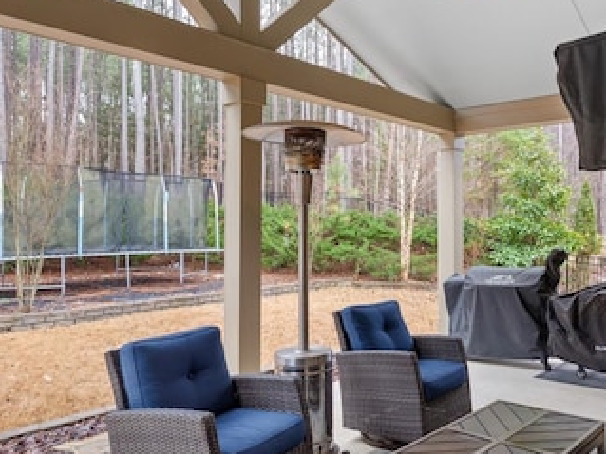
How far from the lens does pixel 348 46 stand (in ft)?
18.7

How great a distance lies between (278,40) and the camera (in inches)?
170

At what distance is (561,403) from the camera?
160 inches

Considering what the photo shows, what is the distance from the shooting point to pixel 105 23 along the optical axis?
3.44 metres

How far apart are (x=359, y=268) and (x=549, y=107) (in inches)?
189

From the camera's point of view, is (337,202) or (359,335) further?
(337,202)

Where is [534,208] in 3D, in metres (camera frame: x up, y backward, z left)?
(0.38, -9.94, -4.57)

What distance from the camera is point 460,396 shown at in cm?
356

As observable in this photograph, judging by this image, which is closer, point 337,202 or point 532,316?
point 532,316

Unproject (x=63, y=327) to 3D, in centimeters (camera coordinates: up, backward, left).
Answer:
(-92, -546, 211)

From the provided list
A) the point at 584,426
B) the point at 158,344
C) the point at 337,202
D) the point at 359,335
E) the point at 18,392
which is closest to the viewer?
the point at 584,426

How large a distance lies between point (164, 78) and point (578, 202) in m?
8.10

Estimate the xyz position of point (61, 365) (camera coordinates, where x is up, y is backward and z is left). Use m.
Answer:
(-1.18, -5.06, 1.98)

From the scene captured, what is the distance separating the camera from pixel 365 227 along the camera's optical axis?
9558 mm

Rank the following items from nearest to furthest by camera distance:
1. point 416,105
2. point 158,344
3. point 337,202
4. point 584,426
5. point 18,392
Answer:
point 584,426
point 158,344
point 18,392
point 416,105
point 337,202

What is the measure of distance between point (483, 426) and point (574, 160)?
32.5 ft

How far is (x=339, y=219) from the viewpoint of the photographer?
30.1 feet

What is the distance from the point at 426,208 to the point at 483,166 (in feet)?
5.57

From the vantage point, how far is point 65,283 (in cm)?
555

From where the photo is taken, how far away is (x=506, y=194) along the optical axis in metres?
10.3

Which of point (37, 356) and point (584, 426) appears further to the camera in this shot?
point (37, 356)

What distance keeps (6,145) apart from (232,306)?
2.41 meters

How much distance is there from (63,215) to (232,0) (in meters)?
2.63
